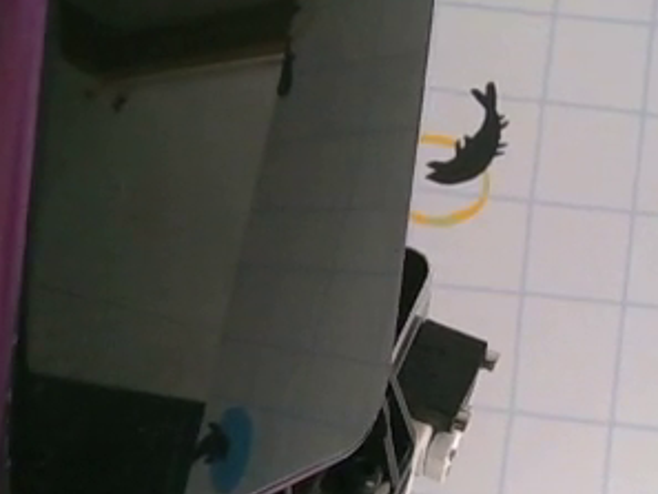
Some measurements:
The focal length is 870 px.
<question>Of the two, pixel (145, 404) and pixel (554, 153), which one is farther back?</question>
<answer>Measured from the camera, the farther of pixel (145, 404) and pixel (554, 153) is pixel (554, 153).</answer>
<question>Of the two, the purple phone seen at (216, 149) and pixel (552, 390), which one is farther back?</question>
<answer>Measured from the camera, the farther of the purple phone seen at (216, 149) and pixel (552, 390) is pixel (552, 390).</answer>
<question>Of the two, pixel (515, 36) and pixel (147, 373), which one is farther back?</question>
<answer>Measured from the camera, the farther of pixel (515, 36) and pixel (147, 373) is pixel (515, 36).</answer>
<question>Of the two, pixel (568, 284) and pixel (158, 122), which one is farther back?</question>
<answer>Measured from the camera, the farther of pixel (568, 284) and pixel (158, 122) is pixel (568, 284).</answer>
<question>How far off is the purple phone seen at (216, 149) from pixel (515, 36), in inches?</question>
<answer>Pixel (515, 36) and the purple phone seen at (216, 149) sit about 24.1 inches from each other.</answer>
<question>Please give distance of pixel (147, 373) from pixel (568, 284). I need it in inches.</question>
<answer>distance from pixel (147, 373) to pixel (568, 284) is roughly 23.0 inches</answer>
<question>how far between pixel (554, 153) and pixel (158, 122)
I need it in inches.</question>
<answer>From pixel (554, 153) to pixel (158, 122) it is 23.6 inches.</answer>
